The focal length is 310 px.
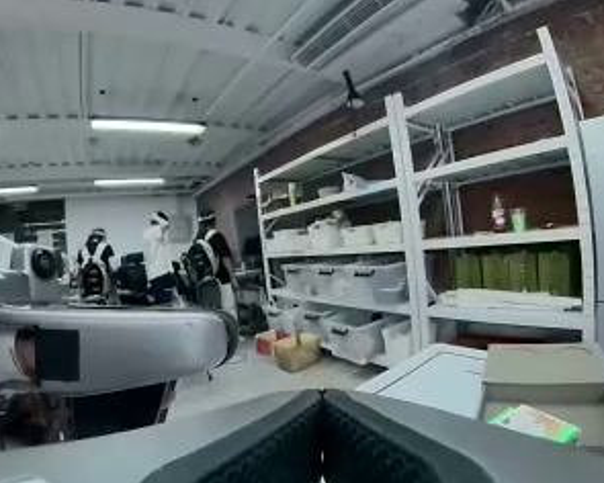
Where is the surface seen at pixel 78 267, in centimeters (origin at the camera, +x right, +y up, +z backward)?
(-232.9, -27.6, -286.2)

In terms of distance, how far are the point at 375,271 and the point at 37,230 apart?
6189mm

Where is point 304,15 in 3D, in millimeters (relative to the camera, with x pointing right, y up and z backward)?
(-3, 1799, -2121)

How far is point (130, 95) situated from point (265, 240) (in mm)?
2195

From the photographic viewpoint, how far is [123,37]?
6.710ft

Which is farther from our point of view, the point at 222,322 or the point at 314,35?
the point at 314,35

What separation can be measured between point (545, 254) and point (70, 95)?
426.4 cm

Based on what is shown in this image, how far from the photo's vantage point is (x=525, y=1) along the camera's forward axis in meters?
1.377

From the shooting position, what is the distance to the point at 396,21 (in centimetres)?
181.8

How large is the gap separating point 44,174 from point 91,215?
1145 mm

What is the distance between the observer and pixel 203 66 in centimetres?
269.8

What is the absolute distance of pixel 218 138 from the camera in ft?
14.882

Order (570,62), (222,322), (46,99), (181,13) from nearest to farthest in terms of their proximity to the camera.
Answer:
(222,322), (570,62), (181,13), (46,99)

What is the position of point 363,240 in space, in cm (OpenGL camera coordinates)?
(45.5, 0.6, -225.7)

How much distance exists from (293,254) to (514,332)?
2007 millimetres

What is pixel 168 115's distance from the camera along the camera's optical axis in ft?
11.836

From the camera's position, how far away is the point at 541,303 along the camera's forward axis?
1344 mm

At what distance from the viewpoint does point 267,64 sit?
281.3 centimetres

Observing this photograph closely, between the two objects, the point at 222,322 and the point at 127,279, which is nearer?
the point at 222,322

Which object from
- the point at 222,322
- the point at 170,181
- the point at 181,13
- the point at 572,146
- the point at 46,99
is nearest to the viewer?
the point at 222,322

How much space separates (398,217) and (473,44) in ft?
5.165

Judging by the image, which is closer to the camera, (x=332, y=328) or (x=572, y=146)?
(x=572, y=146)

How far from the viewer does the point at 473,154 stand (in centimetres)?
205.5
